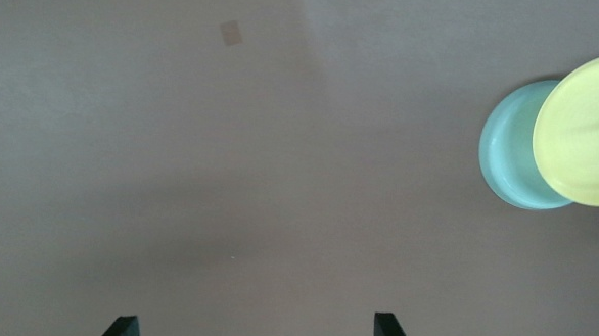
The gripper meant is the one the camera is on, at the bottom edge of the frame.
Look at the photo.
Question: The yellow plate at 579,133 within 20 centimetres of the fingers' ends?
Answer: no

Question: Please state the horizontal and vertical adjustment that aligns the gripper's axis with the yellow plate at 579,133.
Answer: right by 31.0 centimetres, up by 8.1 centimetres

